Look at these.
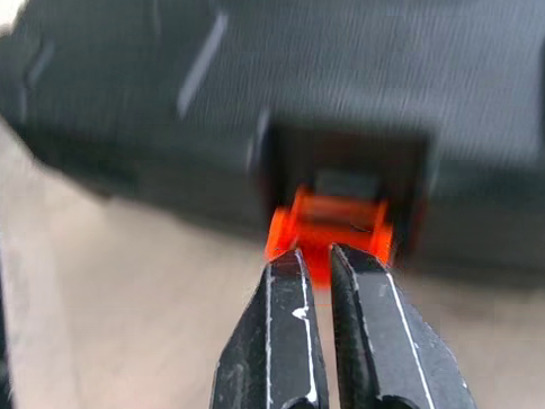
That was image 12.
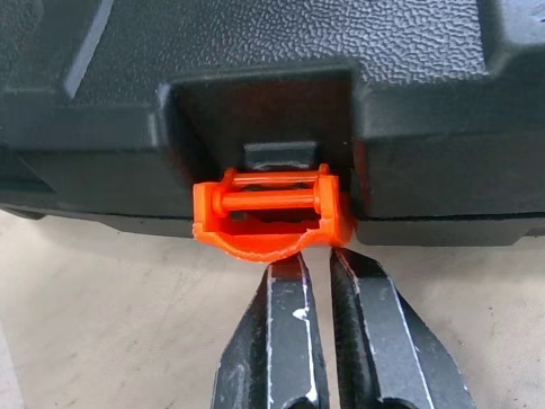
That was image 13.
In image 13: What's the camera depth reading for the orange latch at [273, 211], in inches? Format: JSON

{"answer_in": 3.5}

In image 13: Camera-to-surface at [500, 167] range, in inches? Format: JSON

{"answer_in": 3.1}

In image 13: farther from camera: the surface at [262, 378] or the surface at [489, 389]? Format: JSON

{"answer": "surface at [489, 389]"}

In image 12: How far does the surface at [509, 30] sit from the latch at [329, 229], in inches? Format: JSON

{"answer_in": 2.4}

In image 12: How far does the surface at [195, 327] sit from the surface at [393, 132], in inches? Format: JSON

{"answer_in": 3.4}

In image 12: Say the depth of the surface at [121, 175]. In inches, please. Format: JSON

{"answer_in": 5.2}

